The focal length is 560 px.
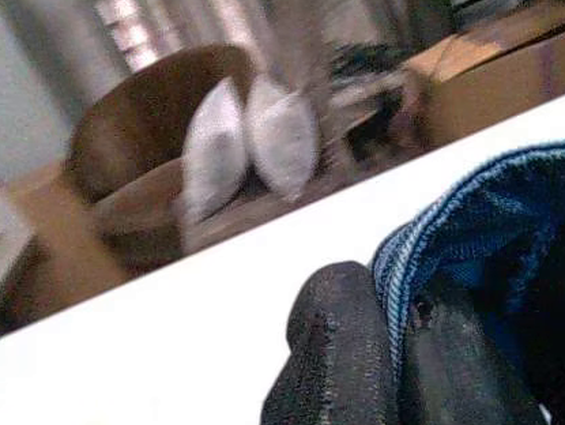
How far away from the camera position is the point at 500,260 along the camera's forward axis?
9.1cm

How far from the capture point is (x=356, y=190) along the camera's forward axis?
61.0 centimetres

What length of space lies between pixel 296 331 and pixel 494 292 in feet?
0.14

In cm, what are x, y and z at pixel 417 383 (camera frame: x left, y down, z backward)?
(-1.6, 2.0, -6.4)

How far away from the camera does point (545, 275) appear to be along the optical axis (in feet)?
0.32

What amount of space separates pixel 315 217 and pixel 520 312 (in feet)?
1.62

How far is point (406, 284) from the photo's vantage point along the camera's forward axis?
7.4 cm

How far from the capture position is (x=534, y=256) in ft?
0.30

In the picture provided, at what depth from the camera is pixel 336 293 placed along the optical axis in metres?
0.07

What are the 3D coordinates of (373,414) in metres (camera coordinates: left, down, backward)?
(-0.010, 0.022, -0.058)

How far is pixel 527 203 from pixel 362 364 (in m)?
0.04

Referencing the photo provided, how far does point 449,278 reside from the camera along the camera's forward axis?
0.245 ft

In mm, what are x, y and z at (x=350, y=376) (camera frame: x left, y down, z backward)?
(-8, 19, -62)

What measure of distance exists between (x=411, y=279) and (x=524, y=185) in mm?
21

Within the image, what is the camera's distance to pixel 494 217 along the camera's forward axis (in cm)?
8.1

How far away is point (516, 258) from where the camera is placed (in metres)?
0.09

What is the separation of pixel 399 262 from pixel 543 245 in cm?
3.2
